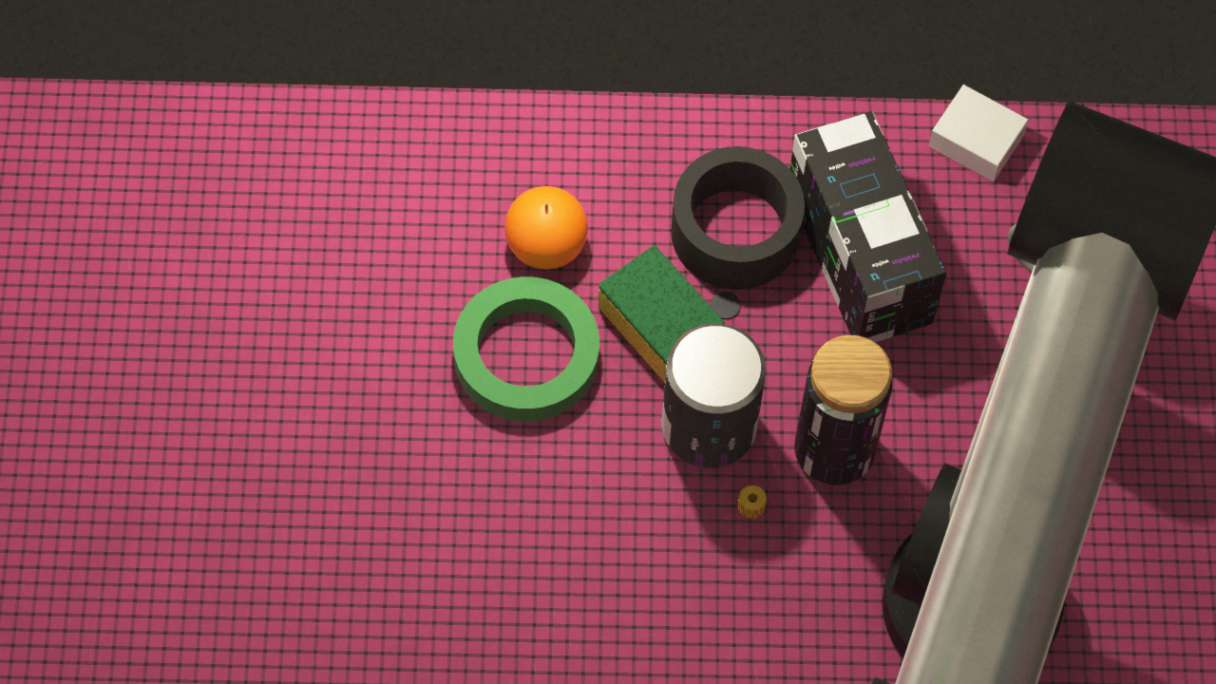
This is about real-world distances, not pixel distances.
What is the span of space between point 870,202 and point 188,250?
21.37 inches

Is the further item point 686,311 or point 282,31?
point 282,31

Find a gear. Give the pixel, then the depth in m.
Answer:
[751, 506], 2.231 m

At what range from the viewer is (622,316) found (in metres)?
2.280

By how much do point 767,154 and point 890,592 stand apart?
0.375 m

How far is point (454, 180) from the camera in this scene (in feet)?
7.763

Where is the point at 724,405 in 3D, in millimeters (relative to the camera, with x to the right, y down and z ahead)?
(86, 47, 2163)

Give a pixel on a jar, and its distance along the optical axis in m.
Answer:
[843,409], 2.133 m

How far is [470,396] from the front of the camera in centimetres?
228.0

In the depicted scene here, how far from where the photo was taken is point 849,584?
87.43 inches

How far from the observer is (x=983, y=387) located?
7.529ft

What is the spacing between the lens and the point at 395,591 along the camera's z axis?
221.1 centimetres

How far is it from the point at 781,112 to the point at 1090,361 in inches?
27.94

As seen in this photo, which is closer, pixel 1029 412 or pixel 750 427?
pixel 1029 412

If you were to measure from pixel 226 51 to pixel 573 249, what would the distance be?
3.509 ft

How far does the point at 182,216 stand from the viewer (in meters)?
2.347

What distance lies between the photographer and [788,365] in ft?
7.546

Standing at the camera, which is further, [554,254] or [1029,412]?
[554,254]

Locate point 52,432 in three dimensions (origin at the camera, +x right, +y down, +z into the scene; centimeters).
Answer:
(-42.9, 7.0, 226.3)
